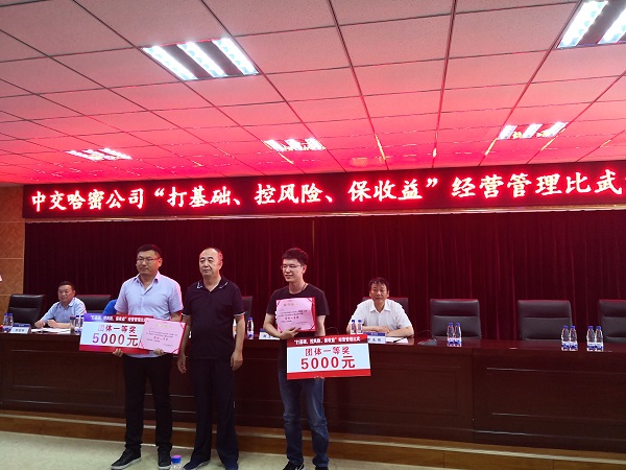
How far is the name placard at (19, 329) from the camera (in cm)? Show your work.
Edge pixels: (10, 328), (30, 329)
Physical size ≈ 19.9 cm
Apparent size = √((30 − 10)² + (329 − 328)²) = 20 px
Focal length ≈ 490 px
Distance = focal length × physical size ÷ apparent size = 490 × 19.9 ÷ 20 = 487.6 cm
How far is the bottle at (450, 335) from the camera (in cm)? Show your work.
Edge pixels: (450, 322), (450, 346)
Physical size ≈ 20.4 cm
Apparent size = 346 − 322 = 24 px
Distance = focal length × physical size ÷ apparent size = 490 × 20.4 ÷ 24 = 416.5 cm
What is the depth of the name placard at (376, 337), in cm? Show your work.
Edge pixels: (364, 333), (386, 342)
Physical size ≈ 20.8 cm
Apparent size = √((386 − 364)² + (342 − 333)²) = 24 px
Distance = focal length × physical size ÷ apparent size = 490 × 20.8 ÷ 24 = 424.7 cm
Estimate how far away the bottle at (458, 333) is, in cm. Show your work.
Edge pixels: (458, 322), (458, 346)
Physical size ≈ 20.4 cm
Apparent size = 346 − 322 = 24 px
Distance = focal length × physical size ÷ apparent size = 490 × 20.4 ÷ 24 = 416.5 cm
